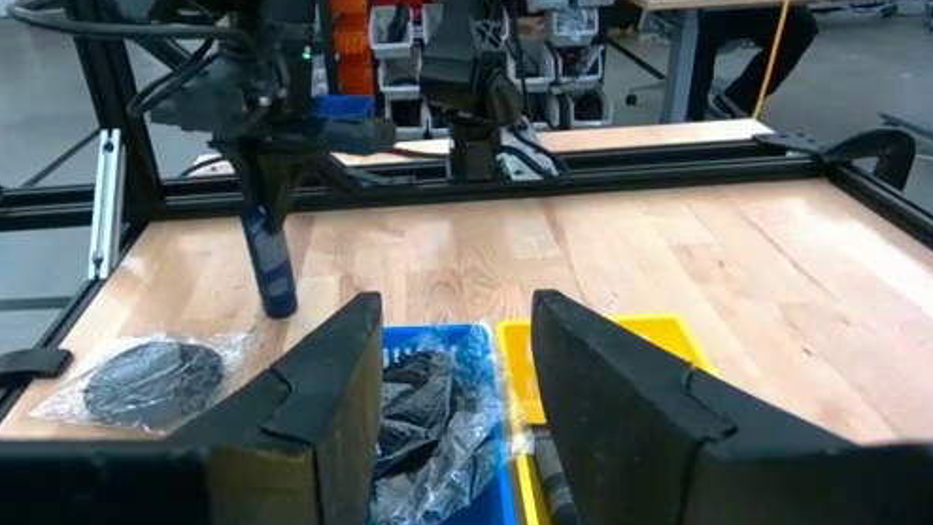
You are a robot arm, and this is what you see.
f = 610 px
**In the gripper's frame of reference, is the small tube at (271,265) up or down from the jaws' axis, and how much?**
down by 14.8 centimeters

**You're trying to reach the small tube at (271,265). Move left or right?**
left

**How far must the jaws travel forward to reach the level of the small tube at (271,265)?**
about 32.3 centimeters

